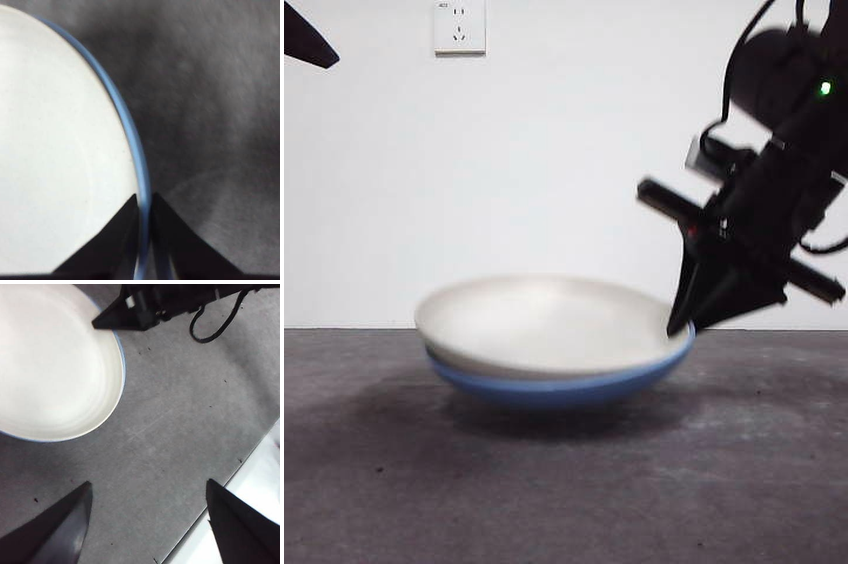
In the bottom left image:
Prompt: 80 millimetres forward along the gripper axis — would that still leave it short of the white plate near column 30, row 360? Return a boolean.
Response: true

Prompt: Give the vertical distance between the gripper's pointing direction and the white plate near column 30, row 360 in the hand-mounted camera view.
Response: 36 millimetres up in the wrist view.

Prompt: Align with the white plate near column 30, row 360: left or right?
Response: Left.

